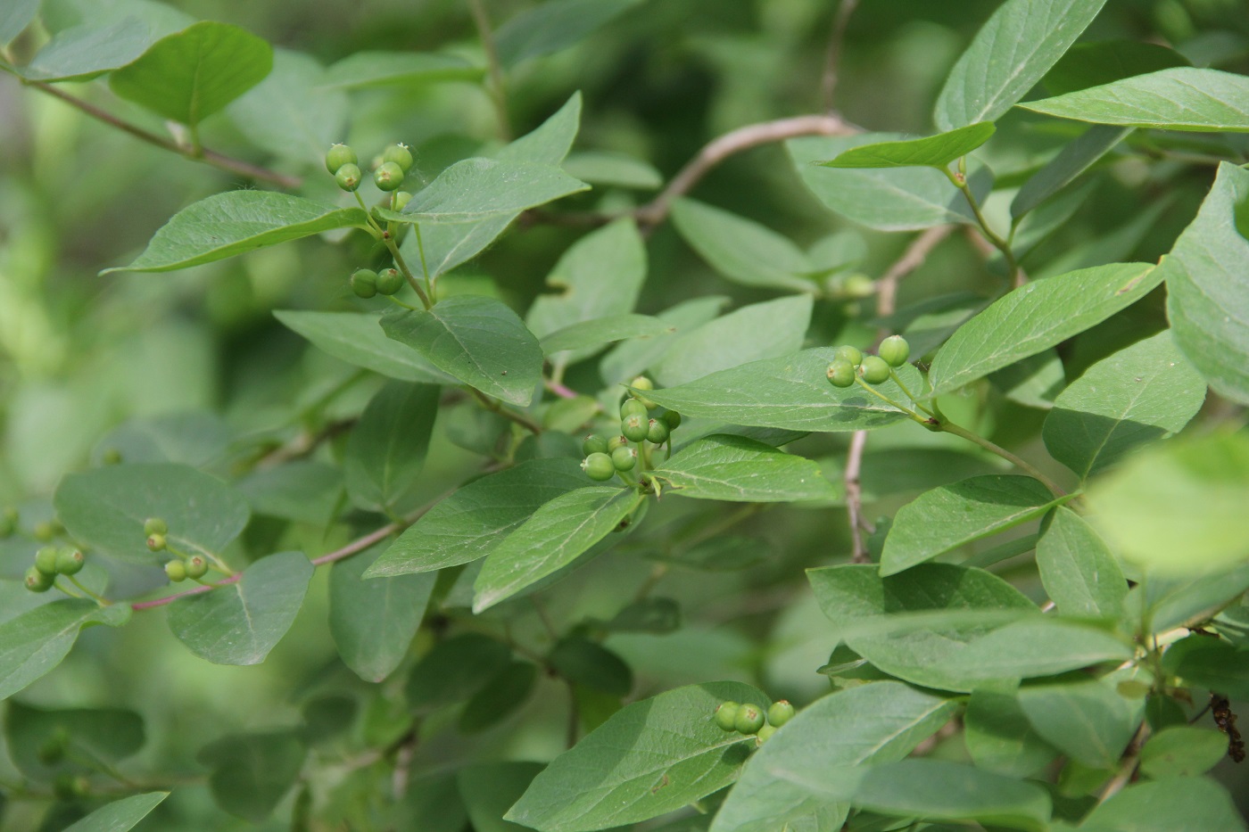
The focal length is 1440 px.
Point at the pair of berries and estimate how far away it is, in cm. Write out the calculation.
Position in the image: (868, 364)
Edge pixels: (828, 374), (909, 350)
Apparent size = sqrt((909 - 828)^2 + (374 - 350)^2) = 84 px
Real size: about 1.5 cm
Depth = focal length * real size / apparent size = 1440 * 1.5 / 84 = 25.7 cm
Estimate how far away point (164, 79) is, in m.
0.356
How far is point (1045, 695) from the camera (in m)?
0.235
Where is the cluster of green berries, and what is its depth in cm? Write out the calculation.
Position in the image: (630, 432)
Edge pixels: (587, 475), (657, 405)
Apparent size = sqrt((657 - 587)^2 + (475 - 405)^2) = 99 px
Real size: about 1.9 cm
Depth = focal length * real size / apparent size = 1440 * 1.9 / 99 = 27.6 cm
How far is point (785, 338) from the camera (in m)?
0.311
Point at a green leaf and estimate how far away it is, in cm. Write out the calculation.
Position in the image: (786, 395)
Edge pixels: (649, 392), (921, 387)
Apparent size = sqrt((921 - 649)^2 + (392 - 387)^2) = 272 px
Real size: about 5.0 cm
Depth = focal length * real size / apparent size = 1440 * 5.0 / 272 = 26.5 cm
